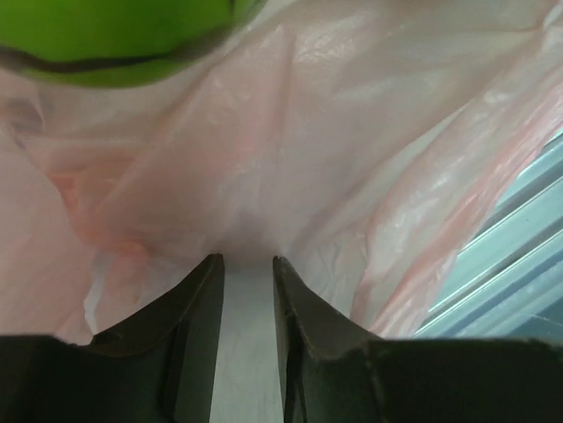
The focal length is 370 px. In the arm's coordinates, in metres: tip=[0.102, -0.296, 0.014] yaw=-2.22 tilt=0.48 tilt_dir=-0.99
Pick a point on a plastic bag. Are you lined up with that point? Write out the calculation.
Plastic bag: at (352, 136)
Spot straight below the gripper: (244, 253)
Error right in the picture ≈ 0.042 m
Error up in the picture ≈ 0.048 m
Picture right, in the arm's axes = (cos(yaw), sin(yaw)) = (cos(-2.22), sin(-2.22)) = (-0.605, -0.797)
Picture up, in the arm's axes = (-sin(yaw), cos(yaw)) = (0.797, -0.605)
Move = error right × picture right + error up × picture up = 0.042 × (-0.605, -0.797) + 0.048 × (0.797, -0.605) = (0.013, -0.063) m
Goal = tip + move = (0.102, -0.296) + (0.013, -0.063) = (0.115, -0.359) m
Distance to move = √(0.013² + (-0.063)²) = 0.064 m
Lined up (within 0.02 m)? 0.064 ≥ 0.02, so no
